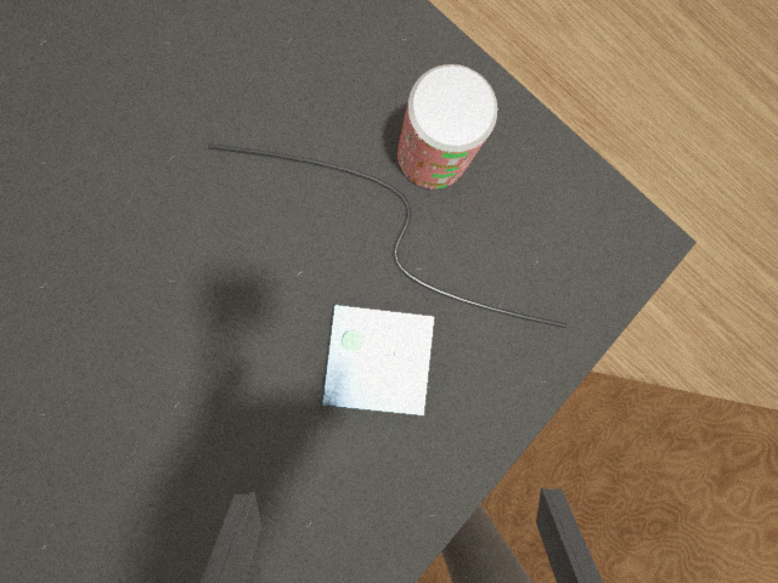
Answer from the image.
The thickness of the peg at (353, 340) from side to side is 0.02 meters.
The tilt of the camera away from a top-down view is 5°.
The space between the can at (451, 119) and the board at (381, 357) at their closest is 0.13 meters.
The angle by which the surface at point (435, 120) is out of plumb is 90°.
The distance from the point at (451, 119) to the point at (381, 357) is 0.23 meters.
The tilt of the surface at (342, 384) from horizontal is 0°.
